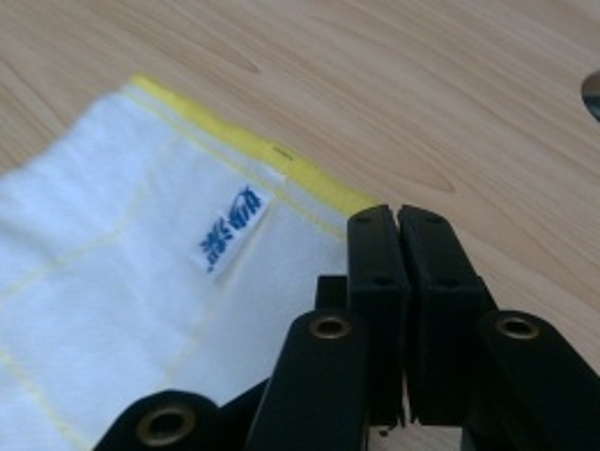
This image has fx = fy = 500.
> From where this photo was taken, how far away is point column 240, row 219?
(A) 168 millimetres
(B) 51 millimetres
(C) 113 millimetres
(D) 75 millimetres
A
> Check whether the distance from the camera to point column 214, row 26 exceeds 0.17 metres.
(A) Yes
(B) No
A
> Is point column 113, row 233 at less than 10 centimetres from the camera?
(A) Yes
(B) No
B
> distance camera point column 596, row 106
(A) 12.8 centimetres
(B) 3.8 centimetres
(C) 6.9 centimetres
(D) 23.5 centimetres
D
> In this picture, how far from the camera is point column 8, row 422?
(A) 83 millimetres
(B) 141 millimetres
B
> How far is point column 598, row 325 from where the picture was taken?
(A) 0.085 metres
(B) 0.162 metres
B
